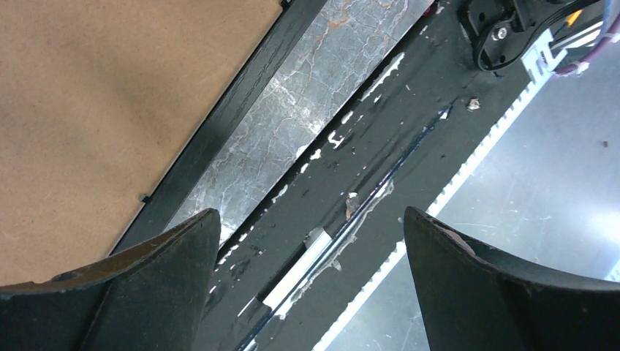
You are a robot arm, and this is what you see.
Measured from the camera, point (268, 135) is 0.202 metres away.
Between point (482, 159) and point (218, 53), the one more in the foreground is point (218, 53).
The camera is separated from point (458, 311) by 0.093 metres.
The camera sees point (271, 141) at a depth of 0.203 metres.
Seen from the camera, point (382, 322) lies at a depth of 0.284 metres.
